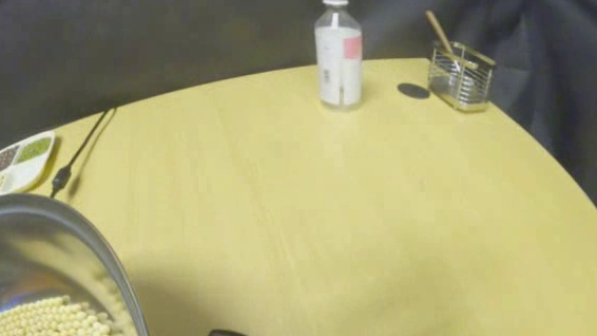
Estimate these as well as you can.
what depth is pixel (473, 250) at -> 12.1 in
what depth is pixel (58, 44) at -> 16.7 in
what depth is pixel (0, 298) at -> 6.4 in
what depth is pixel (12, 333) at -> 5.8 in
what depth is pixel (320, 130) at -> 18.1 in
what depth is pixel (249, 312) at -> 10.1 in
